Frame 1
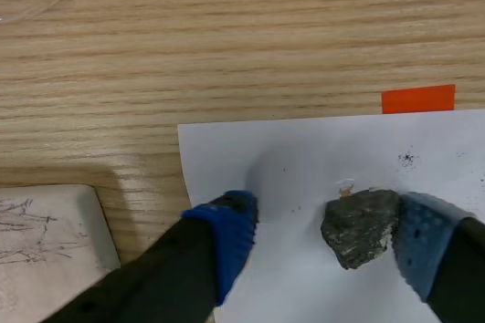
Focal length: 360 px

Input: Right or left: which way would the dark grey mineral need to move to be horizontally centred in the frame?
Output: left
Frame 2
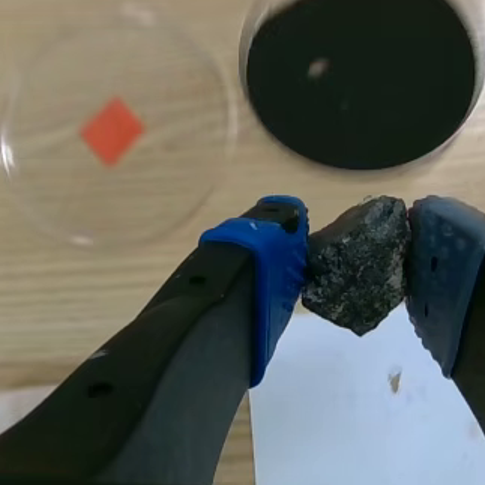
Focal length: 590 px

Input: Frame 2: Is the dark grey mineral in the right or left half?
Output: right
